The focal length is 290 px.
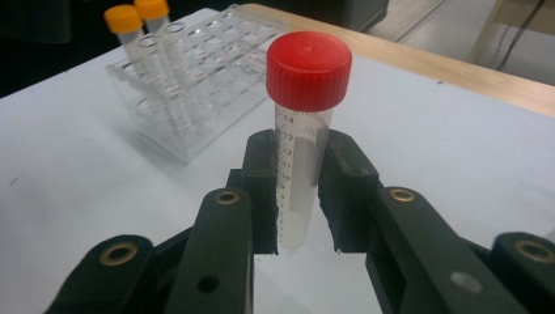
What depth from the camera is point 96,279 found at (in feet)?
0.166

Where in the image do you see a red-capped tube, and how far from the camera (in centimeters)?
(304,131), 7.1 centimeters

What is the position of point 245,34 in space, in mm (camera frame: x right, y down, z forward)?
(-31, -119, 275)

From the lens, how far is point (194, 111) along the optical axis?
244mm

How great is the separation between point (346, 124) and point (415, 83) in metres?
0.112

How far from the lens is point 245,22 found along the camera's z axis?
291 millimetres

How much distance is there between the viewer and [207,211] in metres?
0.066

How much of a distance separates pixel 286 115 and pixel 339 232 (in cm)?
3.8

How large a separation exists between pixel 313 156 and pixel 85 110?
330mm

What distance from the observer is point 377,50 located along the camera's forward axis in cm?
41.7

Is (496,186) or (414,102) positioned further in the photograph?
(414,102)

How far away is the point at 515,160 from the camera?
245 millimetres

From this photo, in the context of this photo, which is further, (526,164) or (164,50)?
(526,164)

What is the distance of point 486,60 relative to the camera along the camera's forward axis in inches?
53.39

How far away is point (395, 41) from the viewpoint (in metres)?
1.756

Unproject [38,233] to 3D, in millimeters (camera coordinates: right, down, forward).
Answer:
(-183, 59, 216)

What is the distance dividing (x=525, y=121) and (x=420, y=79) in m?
0.108

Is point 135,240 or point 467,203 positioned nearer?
point 135,240
